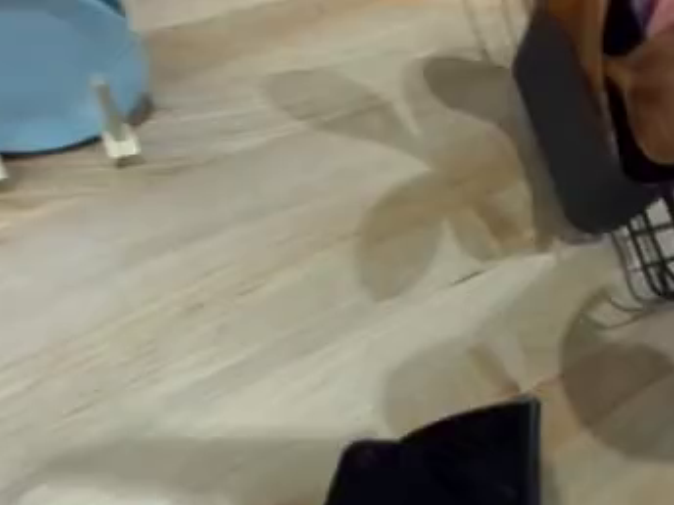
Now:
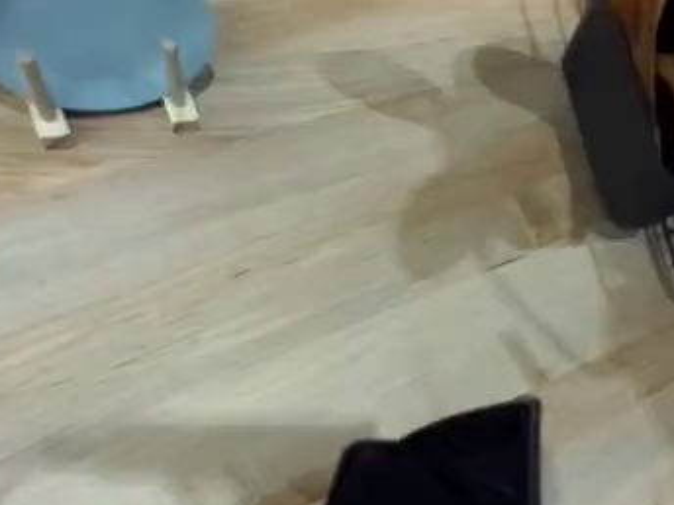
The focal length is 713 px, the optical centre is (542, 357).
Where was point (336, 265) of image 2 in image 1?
[294, 291]
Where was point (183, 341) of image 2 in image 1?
[140, 381]
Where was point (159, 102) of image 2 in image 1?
[98, 138]
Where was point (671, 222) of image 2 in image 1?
[635, 223]
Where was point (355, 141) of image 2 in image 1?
[307, 164]
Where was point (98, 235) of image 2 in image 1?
[45, 279]
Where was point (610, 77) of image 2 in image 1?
[561, 82]
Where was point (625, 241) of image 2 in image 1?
[592, 246]
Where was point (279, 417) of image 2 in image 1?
[244, 452]
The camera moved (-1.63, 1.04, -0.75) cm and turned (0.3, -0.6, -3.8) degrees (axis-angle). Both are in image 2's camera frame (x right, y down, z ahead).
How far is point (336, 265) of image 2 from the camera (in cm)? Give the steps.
Match in image 1: (294, 291)
Lens distortion: small
Without the rotation = (294, 291) rotated by (-0.3, 0.6, 3.8) degrees = (307, 279)
Disparity in x = 307 - 336 = -29 px
Pixels from centre = 307 - 542 = -235 px
Depth = (focal length * move right - pixels from centre * move ahead) / disparity = (713 * (-1.63) - (-235) * (-0.75)) / (-29) = (-1162.19 - 176.25) / (-29) = -1338.44 / (-29) = 46.2 cm
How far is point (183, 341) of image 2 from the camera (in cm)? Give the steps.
Match in image 1: (140, 381)
Lens distortion: small
Without the rotation = (140, 381) rotated by (-0.3, 0.6, 3.8) degrees = (149, 358)
Disparity in x = 149 - 183 = -34 px
Pixels from centre = 149 - 542 = -393 px
Depth = (focal length * move right - pixels from centre * move ahead) / disparity = (713 * (-1.63) - (-393) * (-0.75)) / (-34) = (-1162.19 - 294.75) / (-34) = -1456.94 / (-34) = 42.9 cm
